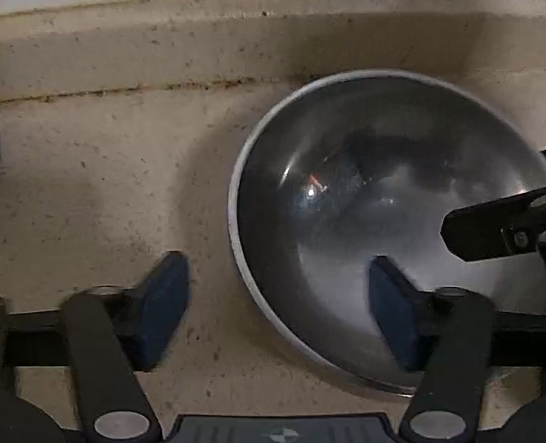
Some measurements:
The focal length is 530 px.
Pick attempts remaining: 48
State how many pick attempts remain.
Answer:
48 pick attempts
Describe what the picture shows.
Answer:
A shiny metal bowl sits on a speckled beige surface with a raised edge behind it, with dark gripper parts in the foreground and at the right.
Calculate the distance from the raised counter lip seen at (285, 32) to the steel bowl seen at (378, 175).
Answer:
8.3 centimetres
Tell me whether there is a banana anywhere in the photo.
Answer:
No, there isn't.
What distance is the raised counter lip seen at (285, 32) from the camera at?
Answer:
23.0 centimetres
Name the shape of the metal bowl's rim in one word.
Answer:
Round
